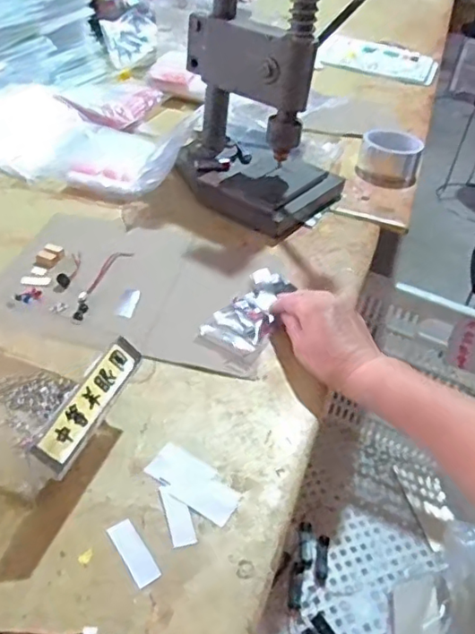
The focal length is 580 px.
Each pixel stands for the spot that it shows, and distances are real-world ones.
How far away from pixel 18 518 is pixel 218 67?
56.8 centimetres

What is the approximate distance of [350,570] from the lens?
0.837 meters

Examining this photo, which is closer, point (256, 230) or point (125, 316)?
point (125, 316)

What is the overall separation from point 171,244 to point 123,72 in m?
0.663

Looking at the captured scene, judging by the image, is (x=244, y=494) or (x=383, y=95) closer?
(x=244, y=494)

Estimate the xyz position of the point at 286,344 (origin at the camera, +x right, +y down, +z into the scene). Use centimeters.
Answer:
(4.8, 2.6, 56.4)

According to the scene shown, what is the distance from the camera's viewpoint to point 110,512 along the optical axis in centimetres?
41.7

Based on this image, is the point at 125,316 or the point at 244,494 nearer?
the point at 244,494

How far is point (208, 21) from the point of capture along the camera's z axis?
0.706 m

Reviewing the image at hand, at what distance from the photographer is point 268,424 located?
1.614 ft

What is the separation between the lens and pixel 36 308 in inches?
22.14

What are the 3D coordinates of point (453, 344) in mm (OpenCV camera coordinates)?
(317, 40, 850)

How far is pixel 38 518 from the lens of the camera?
0.408 meters

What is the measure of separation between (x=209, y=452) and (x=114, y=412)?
87mm

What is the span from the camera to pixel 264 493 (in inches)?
17.32

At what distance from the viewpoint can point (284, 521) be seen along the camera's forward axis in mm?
428

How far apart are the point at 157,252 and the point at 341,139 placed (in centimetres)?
47.9

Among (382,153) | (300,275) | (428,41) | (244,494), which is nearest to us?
(244,494)

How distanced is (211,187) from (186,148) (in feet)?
0.282

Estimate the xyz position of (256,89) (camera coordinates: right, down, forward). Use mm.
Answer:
(24, -282, 700)

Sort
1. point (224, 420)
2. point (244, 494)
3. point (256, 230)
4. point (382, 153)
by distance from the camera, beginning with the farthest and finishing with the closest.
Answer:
1. point (382, 153)
2. point (256, 230)
3. point (224, 420)
4. point (244, 494)

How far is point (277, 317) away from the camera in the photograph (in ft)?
1.915

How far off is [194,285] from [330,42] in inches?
42.10
